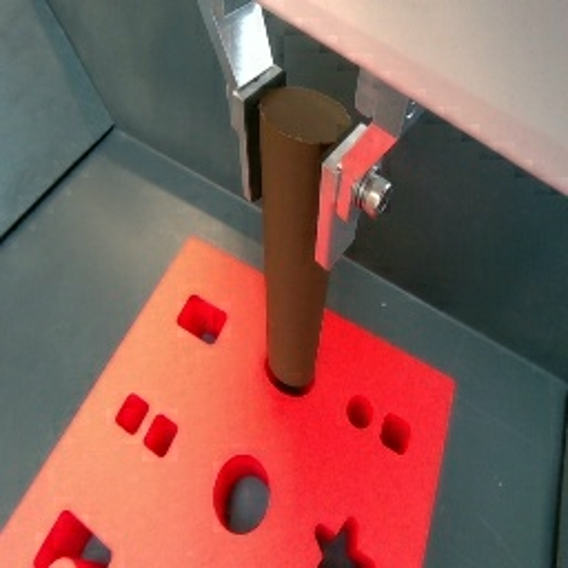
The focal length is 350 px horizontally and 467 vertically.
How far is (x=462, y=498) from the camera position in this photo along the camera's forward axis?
0.840 feet

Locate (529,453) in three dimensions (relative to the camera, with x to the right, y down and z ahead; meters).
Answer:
(0.198, 0.100, 0.269)

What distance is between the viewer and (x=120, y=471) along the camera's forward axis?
0.721 feet

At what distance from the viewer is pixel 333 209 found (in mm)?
123

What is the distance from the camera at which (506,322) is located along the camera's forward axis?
0.297m

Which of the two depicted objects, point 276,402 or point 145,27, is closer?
point 276,402

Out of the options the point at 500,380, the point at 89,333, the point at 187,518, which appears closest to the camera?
the point at 187,518

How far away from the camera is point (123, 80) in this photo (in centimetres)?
39.9

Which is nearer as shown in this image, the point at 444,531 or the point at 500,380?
the point at 444,531

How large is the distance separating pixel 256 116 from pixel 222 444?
160 mm

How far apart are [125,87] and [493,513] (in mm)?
476

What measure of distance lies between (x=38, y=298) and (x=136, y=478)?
0.204m

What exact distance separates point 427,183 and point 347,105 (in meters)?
0.080

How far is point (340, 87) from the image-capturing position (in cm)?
27.8

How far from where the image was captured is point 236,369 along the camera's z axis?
0.249 m

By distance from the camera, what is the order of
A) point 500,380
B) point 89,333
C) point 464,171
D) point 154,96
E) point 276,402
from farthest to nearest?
point 154,96 > point 89,333 > point 500,380 > point 464,171 > point 276,402

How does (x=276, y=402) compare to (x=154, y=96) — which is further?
(x=154, y=96)

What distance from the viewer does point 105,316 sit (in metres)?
0.327

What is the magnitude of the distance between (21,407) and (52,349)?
4.2cm

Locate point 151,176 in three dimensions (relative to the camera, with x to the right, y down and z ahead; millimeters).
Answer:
(-149, -95, 408)

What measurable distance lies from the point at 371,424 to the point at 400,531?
0.049 meters

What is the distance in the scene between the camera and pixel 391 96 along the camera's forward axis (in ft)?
0.318

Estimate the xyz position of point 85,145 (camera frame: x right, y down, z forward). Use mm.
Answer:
(-237, -128, 423)
